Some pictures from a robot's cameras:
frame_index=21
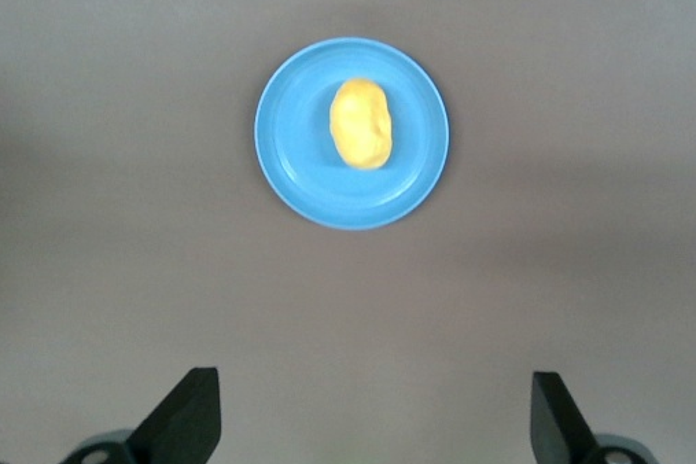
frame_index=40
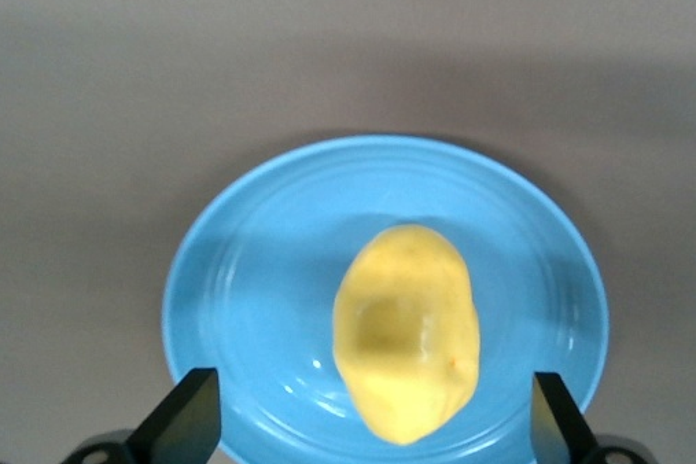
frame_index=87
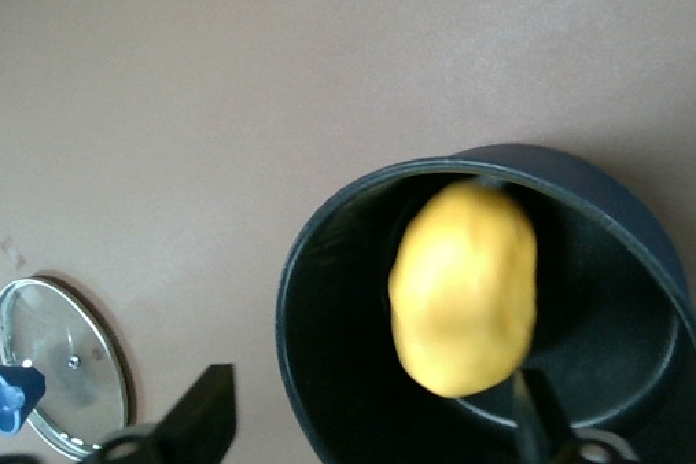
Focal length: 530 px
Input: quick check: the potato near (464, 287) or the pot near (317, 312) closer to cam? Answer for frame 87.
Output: the potato
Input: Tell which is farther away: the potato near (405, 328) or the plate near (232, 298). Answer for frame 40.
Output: the plate
